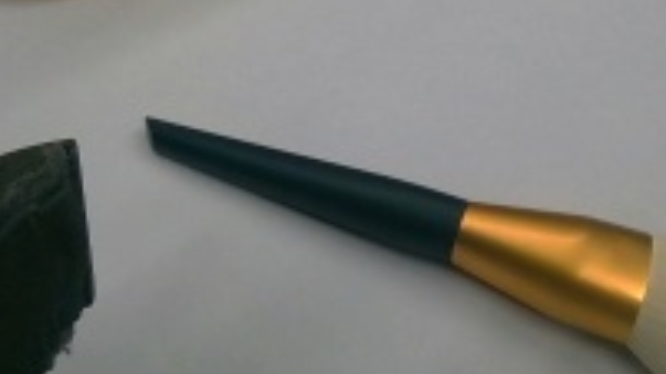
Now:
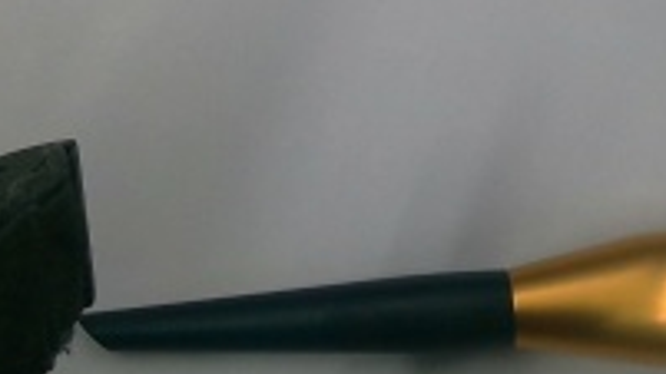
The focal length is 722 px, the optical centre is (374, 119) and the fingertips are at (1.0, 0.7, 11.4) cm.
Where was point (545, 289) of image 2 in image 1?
[490, 223]
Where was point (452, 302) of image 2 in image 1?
[415, 201]
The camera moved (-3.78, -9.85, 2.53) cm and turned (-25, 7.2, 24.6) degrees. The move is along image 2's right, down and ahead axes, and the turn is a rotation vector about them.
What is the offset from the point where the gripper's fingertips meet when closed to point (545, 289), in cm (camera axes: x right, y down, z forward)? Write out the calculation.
Match in image 1: (490, 223)
Lens distortion: small
Without the rotation = (490, 223) rotated by (25, -7.2, -24.6) degrees = (367, -130)
Parallax in y = -130 − 289 = -419 px
Pixels from centre = -130 − 119 = -249 px
Depth = (focal length × move down − pixels from centre × move ahead) / parallax = (722 × (-9.85) − (-249) × 2.53) / (-419) = (-7111.7 − (-629.97)) / (-419) = -6481.73 / (-419) = 15.5 cm
Right of the camera = (x − centre x) × depth / focal length = (545 − 374) × 15.5 / 722 = 3.7 cm
Down from the camera = (y − centre y) × depth / focal length = (289 − 119) × 15.5 / 722 = 3.6 cm
From the fingertips = (right, down, depth) − fingertips = (3.7, 3.6, 15.5) − (1.0, 0.7, 11.4) = (2.7, 2.9, 4.1) cm
Between the fingers? no
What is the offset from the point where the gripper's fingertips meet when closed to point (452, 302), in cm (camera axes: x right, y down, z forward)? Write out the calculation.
Match in image 1: (415, 201)
Lens distortion: small
Without the rotation = (415, 201) rotated by (25, -7.2, -24.6) degrees = (287, -119)
Parallax in y = -119 − 302 = -421 px
Pixels from centre = -119 − 119 = -238 px
Depth = (focal length × move down − pixels from centre × move ahead) / parallax = (722 × (-9.85) − (-238) × 2.53) / (-421) = (-7111.7 − (-602.14)) / (-421) = -6509.56 / (-421) = 15.5 cm
Right of the camera = (x − centre x) × depth / focal length = (452 − 374) × 15.5 / 722 = 1.7 cm
Down from the camera = (y − centre y) × depth / focal length = (302 − 119) × 15.5 / 722 = 3.9 cm
From the fingertips = (right, down, depth) − fingertips = (1.7, 3.9, 15.5) − (1.0, 0.7, 11.4) = (0.7, 3.2, 4.1) cm
Between the fingers? no
